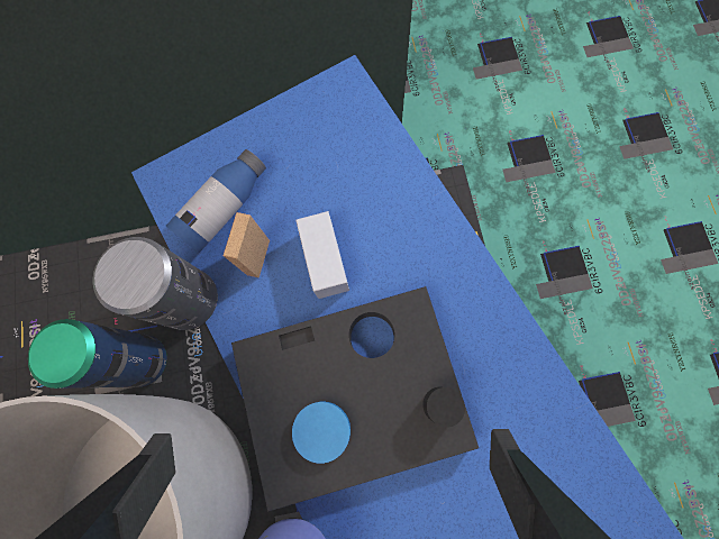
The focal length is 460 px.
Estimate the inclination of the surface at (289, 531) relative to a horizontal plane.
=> 90°
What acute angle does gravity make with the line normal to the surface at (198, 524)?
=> 90°
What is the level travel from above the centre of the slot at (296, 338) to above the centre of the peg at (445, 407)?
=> 0.150 metres
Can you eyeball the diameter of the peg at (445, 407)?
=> 0.033 metres
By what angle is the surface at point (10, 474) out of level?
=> 88°
